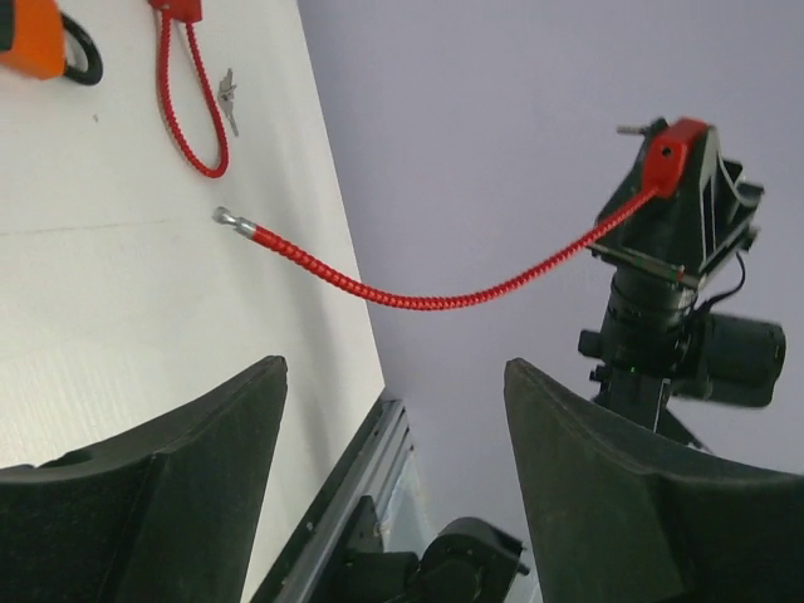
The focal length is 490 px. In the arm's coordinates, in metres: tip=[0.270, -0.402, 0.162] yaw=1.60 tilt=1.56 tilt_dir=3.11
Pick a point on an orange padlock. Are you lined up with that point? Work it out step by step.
Orange padlock: at (34, 25)
Spot straight below the gripper: left of the picture
Gap right in the picture: about -0.076 m (as if seen from straight overhead; perspective puts the point's pixel right of the landing spot)
Gap up in the picture: about 0.139 m
Picture right, in the arm's axes = (cos(yaw), sin(yaw)) = (cos(1.60), sin(1.60)) = (-0.029, 1.000)
Picture up, in the arm's axes = (-sin(yaw), cos(yaw)) = (-1.000, -0.029)
Move = gap right * picture right + gap up * picture up = -0.076 * (-0.029, 1.000) + 0.139 * (-1.000, -0.029) = (-0.137, -0.080) m
Goal = tip + move = (0.270, -0.402) + (-0.137, -0.080) = (0.133, -0.482) m
Length of the move = sqrt((-0.137)^2 + (-0.080)^2) = 0.159 m
Lined up (within 0.02 m)? 0.159 >= 0.02, so no
